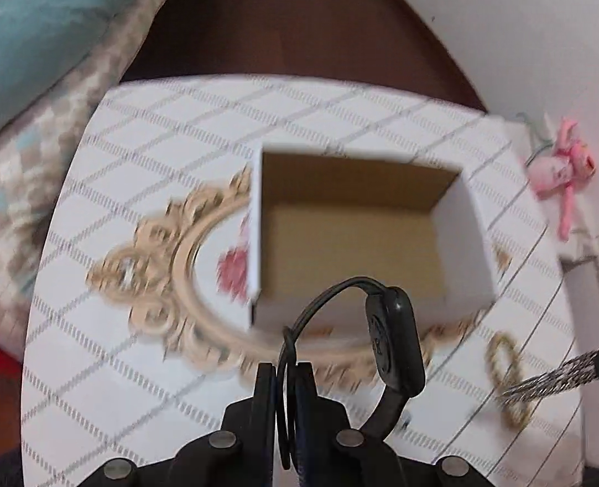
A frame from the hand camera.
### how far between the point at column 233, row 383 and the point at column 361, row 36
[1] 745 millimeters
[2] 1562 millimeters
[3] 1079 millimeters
2

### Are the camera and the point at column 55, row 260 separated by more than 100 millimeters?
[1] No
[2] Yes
2

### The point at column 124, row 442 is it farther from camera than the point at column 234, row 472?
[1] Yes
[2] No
1

